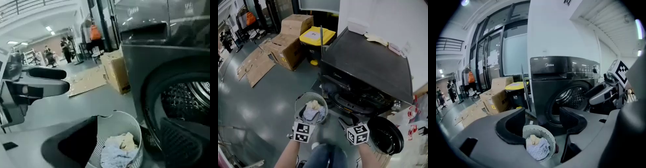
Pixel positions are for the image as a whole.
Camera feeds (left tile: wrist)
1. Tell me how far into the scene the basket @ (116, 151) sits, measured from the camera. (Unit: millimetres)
The camera is 557 mm from the basket @ (116, 151).
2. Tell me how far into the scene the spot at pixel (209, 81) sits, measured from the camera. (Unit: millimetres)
The camera is 110 mm from the spot at pixel (209, 81).
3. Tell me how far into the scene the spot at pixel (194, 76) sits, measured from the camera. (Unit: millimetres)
The camera is 131 mm from the spot at pixel (194, 76).
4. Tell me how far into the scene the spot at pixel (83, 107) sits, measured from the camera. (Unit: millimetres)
The camera is 1322 mm from the spot at pixel (83, 107).
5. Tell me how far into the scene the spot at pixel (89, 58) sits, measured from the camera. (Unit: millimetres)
The camera is 4408 mm from the spot at pixel (89, 58).
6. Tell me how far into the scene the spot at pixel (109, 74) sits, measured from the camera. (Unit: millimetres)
The camera is 1396 mm from the spot at pixel (109, 74).
